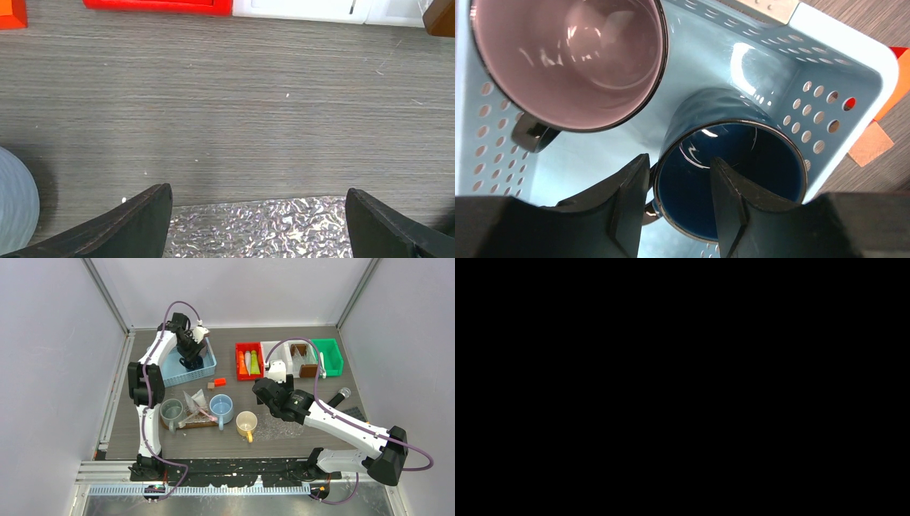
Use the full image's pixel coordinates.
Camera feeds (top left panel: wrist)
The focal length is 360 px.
In camera coordinates, the spot at column 357, row 234 has a depth of 12.5 cm.
The range from the camera to the spot at column 413, row 128 is 33.9 cm.
The straight-line distance between the spot at column 386, row 155 and the spot at column 148, row 50 is 24.3 cm.
The spot at column 183, row 174 sits 32.2 cm from the camera.
The camera's distance to the spot at column 325, row 115 comes out to 33.7 cm.
